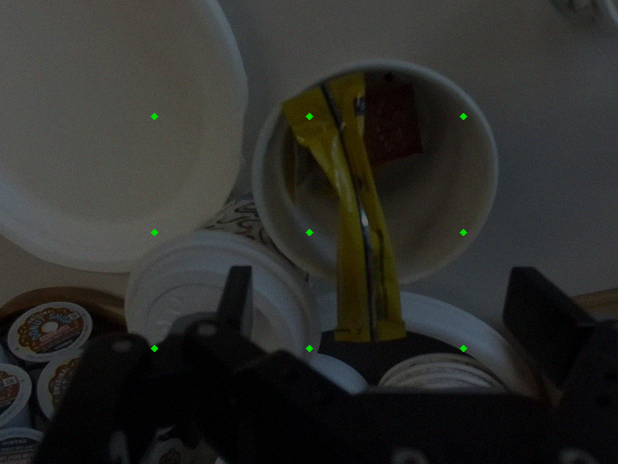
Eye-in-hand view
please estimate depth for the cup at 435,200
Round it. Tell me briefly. Roughly 22 centimetres from the viewpoint.
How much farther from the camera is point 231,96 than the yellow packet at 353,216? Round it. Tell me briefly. It's 9 centimetres farther away.
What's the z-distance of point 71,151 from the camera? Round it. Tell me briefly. Looks like 30 centimetres.
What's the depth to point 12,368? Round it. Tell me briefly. It's roughly 27 centimetres from the lens.
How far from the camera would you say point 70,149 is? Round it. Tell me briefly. Estimated at 30 centimetres.
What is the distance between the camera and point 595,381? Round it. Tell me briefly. About 9 centimetres from the camera.
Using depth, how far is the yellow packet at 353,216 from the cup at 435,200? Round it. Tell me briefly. Approximately 7 centimetres.
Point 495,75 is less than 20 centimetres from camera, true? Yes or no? no
